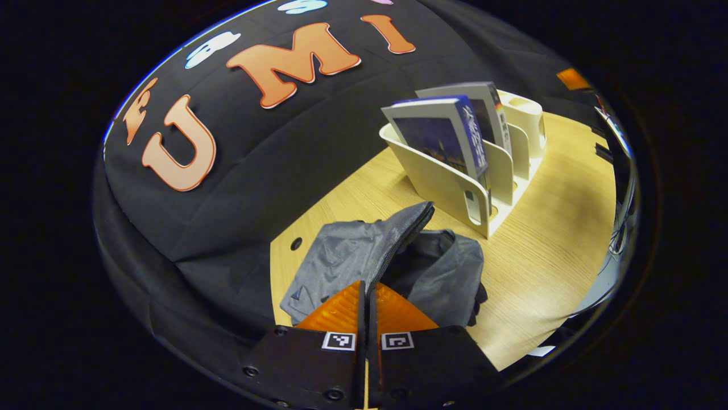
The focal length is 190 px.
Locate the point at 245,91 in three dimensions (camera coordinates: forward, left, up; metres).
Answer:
(0.367, 0.370, 0.422)

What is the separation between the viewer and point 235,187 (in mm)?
541

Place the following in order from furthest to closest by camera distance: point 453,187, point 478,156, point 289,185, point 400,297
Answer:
point 289,185 → point 453,187 → point 478,156 → point 400,297

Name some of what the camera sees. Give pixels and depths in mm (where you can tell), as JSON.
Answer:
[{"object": "grey schoolbag", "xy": [341, 258], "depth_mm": 397}, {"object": "cream bookshelf", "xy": [449, 188], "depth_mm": 269}, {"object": "wooden table", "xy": [546, 239]}, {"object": "grey book", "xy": [486, 108], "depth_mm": 189}, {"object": "blue book", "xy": [438, 136], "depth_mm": 234}]

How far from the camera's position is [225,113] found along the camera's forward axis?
37.3 cm

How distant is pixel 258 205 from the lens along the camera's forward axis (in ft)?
2.06

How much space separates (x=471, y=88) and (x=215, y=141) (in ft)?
2.26

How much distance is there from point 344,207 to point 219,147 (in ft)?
1.67

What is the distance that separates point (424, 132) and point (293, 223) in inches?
26.24

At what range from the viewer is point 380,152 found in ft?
2.45

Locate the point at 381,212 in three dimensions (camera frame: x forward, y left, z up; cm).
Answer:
(51.7, -5.4, -1.3)

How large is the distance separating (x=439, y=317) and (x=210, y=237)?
850 millimetres

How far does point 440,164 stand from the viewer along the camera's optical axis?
0.23m

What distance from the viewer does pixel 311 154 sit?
0.62 m

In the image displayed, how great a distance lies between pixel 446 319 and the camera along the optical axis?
0.616 feet

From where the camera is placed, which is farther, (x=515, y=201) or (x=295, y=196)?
(x=295, y=196)

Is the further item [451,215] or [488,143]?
[451,215]

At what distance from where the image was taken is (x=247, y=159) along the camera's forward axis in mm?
510
